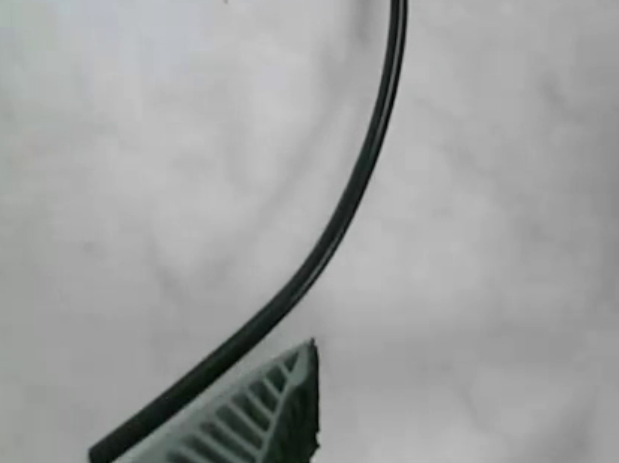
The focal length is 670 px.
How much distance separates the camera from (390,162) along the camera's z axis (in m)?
0.149

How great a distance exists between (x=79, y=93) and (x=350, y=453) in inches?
4.07

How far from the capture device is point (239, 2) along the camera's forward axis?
0.499 feet

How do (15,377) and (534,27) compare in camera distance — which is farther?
(15,377)

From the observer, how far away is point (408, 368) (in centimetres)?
15.1

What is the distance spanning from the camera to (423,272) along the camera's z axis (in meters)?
0.149

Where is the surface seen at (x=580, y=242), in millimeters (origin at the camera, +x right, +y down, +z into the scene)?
(59, 2, 143)

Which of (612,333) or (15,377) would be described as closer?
(612,333)

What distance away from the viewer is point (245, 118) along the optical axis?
15.4 cm

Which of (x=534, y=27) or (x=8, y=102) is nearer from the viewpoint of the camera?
(x=534, y=27)

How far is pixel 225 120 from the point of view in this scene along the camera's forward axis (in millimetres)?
154

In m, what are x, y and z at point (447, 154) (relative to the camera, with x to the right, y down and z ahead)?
(0.030, -0.017, 0.146)

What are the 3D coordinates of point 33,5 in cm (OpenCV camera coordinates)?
(-6.3, -5.2, 16.0)

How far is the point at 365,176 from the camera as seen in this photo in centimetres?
14.9

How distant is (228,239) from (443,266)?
0.162 ft

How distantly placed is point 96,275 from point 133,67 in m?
0.049

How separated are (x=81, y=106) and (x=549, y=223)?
0.357 feet

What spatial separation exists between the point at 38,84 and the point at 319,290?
8.0 centimetres

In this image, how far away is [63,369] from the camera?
164mm

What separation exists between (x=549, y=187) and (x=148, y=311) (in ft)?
0.312

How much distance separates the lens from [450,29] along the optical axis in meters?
0.145
